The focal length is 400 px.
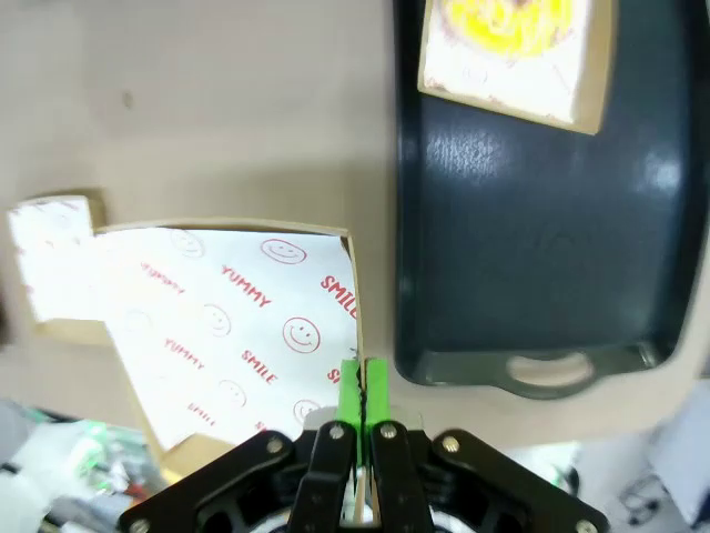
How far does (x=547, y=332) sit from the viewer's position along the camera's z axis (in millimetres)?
329

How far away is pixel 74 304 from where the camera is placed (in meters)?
0.350

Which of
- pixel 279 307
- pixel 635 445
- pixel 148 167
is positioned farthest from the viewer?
pixel 635 445

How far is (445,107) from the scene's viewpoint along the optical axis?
270mm

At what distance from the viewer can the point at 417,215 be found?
0.978 feet

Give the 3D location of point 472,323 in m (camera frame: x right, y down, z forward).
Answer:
(0.098, 0.041, 0.329)

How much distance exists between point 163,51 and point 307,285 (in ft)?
0.859

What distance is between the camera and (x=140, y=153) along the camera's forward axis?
0.978ft

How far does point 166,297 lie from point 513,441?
14.68 inches

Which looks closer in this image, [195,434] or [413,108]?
[195,434]

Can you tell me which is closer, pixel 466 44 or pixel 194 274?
pixel 194 274

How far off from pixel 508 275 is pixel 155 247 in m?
0.262

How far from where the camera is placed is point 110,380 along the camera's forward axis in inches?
15.19

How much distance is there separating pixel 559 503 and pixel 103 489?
2.755ft

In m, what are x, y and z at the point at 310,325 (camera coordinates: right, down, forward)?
(-0.018, 0.020, 0.155)

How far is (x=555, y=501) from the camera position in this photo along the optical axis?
0.233ft

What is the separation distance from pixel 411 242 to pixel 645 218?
215 millimetres

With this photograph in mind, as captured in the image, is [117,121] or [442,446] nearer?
[442,446]

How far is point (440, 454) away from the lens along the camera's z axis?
0.303 feet

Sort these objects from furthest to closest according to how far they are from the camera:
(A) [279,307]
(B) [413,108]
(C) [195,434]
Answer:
(B) [413,108] > (C) [195,434] > (A) [279,307]

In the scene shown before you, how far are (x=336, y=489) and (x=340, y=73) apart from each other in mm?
273

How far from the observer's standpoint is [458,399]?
0.364 m

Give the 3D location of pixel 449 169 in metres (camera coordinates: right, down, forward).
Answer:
(0.069, -0.078, 0.285)
